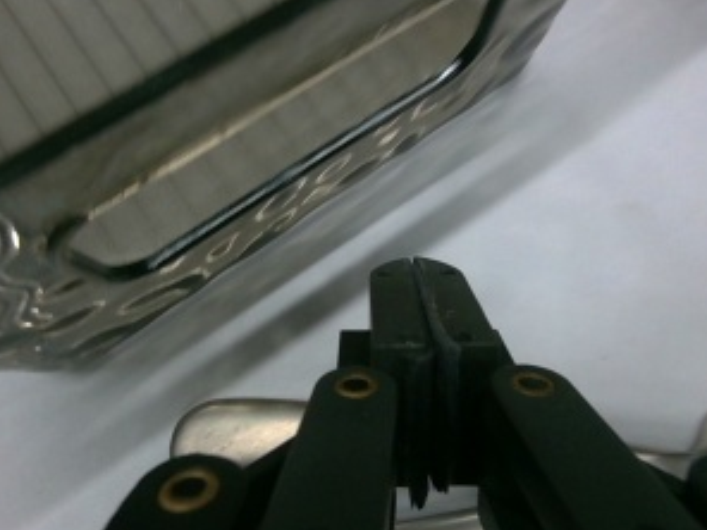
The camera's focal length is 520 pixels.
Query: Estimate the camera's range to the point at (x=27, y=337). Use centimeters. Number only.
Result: 9.1
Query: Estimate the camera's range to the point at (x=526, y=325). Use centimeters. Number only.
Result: 12.7
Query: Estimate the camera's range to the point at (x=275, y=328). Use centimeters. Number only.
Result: 12.6
